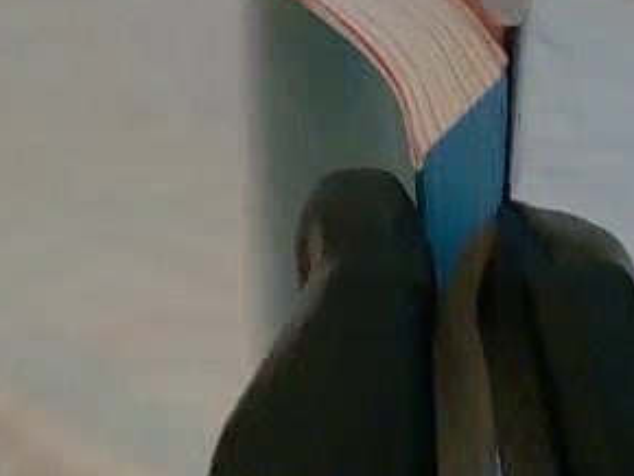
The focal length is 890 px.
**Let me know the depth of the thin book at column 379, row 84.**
11.0cm.

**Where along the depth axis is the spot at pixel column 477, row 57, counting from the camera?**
10.2cm.

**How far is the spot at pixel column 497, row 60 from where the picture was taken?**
10.0cm.

